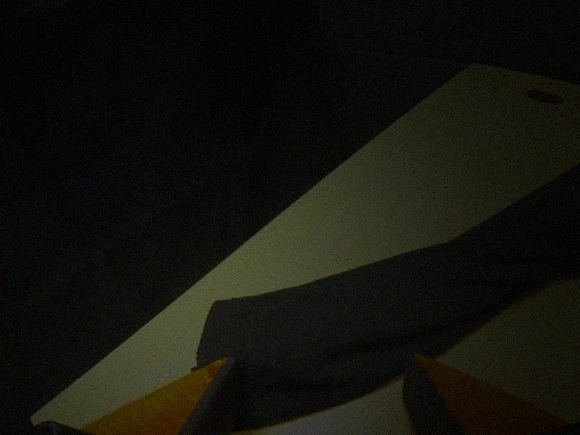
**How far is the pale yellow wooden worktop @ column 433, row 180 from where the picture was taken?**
approximately 217 mm

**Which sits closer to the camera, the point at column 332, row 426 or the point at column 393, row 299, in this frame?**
the point at column 332, row 426

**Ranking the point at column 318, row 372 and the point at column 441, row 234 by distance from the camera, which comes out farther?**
the point at column 441, row 234

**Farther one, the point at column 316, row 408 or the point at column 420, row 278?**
the point at column 420, row 278

